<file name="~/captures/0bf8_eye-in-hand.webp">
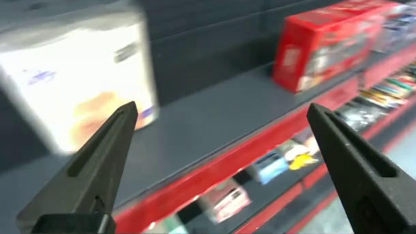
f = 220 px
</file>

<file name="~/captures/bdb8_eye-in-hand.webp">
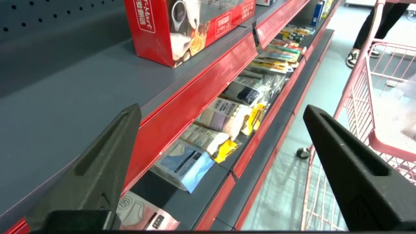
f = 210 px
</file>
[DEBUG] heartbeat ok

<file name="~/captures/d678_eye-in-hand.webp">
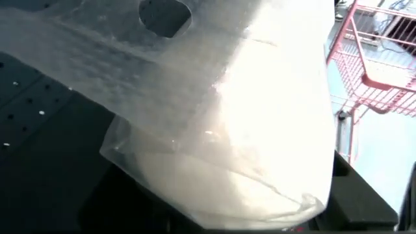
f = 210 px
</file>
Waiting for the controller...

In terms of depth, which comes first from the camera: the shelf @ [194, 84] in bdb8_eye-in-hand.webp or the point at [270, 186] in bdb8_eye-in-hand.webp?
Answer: The shelf @ [194, 84] in bdb8_eye-in-hand.webp.
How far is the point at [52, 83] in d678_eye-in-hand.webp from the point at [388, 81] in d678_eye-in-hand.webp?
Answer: Roughly 85.5 cm.
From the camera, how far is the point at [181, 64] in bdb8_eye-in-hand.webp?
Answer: Roughly 27.2 cm.
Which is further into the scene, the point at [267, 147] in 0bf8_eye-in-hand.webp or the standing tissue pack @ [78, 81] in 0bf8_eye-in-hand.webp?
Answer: The point at [267, 147] in 0bf8_eye-in-hand.webp.
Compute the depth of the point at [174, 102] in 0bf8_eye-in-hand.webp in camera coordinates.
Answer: Roughly 43.1 cm.
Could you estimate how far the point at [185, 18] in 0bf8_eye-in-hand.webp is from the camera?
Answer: Roughly 55.3 cm.
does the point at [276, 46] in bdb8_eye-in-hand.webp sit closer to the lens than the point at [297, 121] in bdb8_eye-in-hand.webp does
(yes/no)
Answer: Yes.
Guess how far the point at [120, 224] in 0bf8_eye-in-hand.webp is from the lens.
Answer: Roughly 27.8 cm.
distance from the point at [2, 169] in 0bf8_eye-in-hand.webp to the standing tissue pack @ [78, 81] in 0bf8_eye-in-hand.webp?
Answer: Roughly 19.6 cm.
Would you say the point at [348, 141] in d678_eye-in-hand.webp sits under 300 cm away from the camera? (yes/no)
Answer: Yes.
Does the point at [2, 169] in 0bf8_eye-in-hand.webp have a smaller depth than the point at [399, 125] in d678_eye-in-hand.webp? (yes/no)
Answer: Yes.
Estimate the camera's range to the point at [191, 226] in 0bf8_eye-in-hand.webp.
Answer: Roughly 67.3 cm.
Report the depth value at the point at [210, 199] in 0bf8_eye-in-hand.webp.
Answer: Roughly 69.0 cm.
